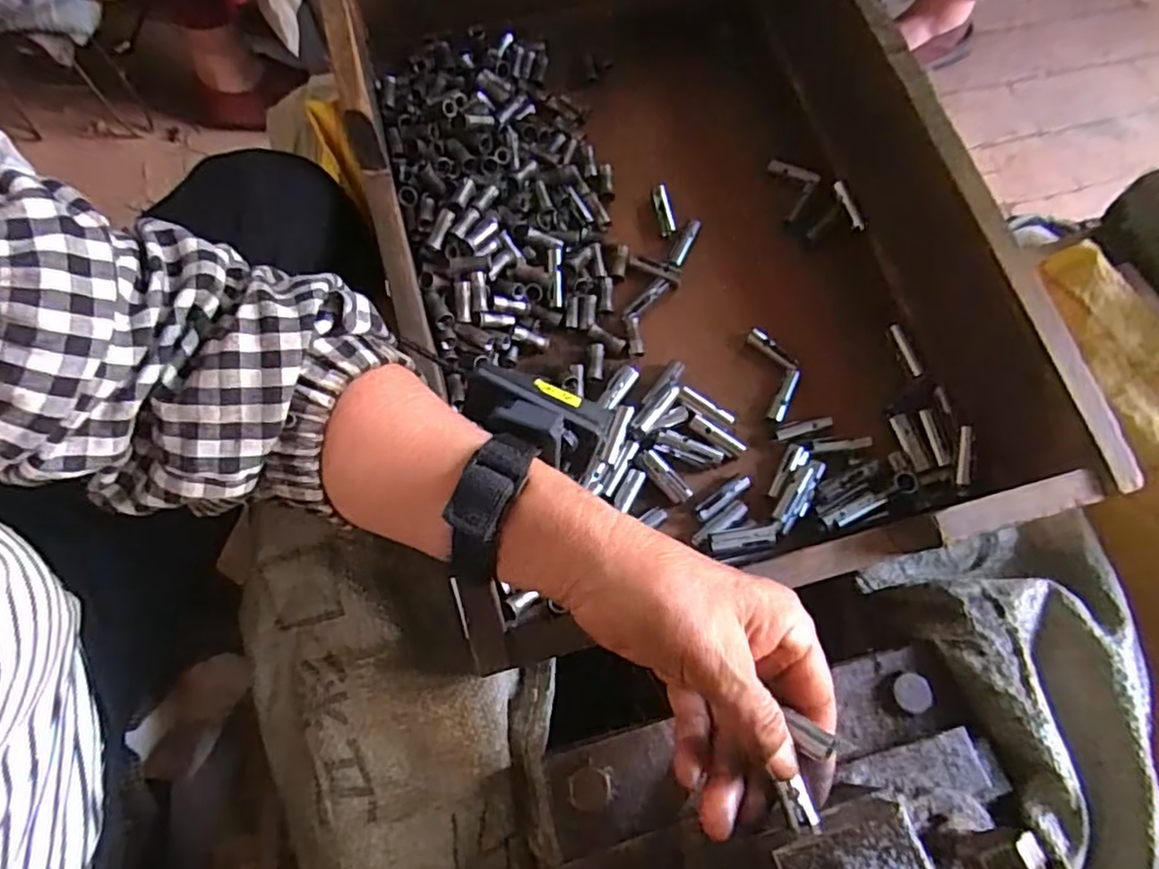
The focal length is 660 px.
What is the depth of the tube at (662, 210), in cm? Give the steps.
Edges: (657, 184), (671, 238)
Actual size ≈ 3.9 cm
Size in pixels = √((671 − 657)² + (238 − 184)²) = 56 px
Distance = focal length × actual size ÷ size in pixels = 660 × 3.9 ÷ 56 = 46.0 cm
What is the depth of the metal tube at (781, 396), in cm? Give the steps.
Edges: (795, 368), (772, 423)
Actual size ≈ 3.7 cm
Size in pixels = √((795 − 772)² + (423 − 368)²) = 60 px
Distance = focal length × actual size ÷ size in pixels = 660 × 3.7 ÷ 60 = 40.7 cm
